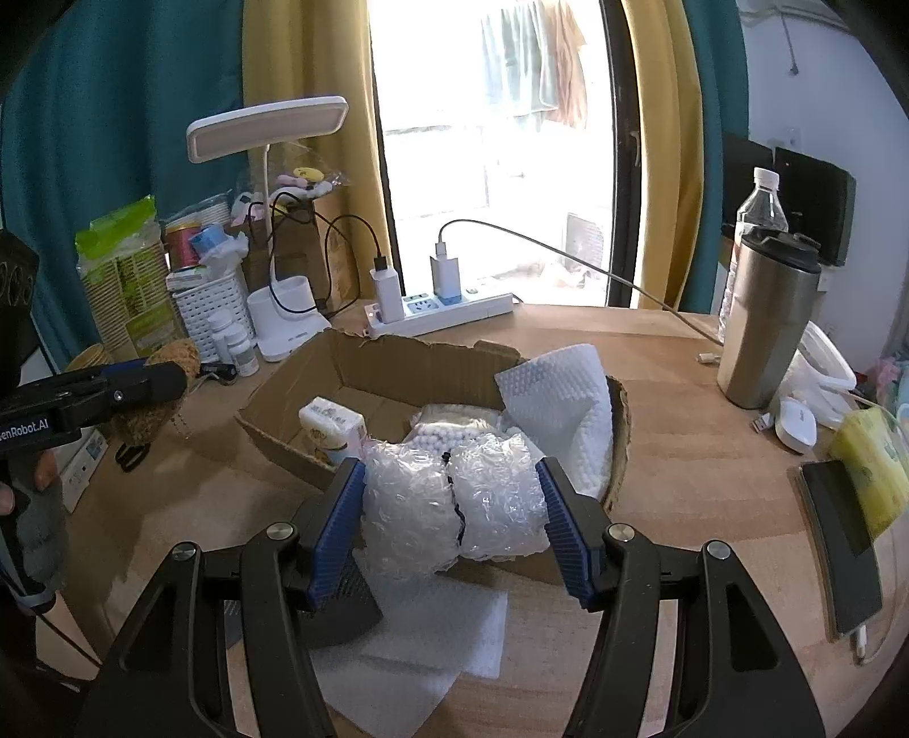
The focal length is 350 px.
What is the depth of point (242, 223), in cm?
42.5
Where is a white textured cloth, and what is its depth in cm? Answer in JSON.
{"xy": [557, 395], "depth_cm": 22.2}
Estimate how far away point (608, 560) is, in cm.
6.8
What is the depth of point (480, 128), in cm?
143.9
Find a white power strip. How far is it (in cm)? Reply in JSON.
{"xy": [427, 313], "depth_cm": 42.0}
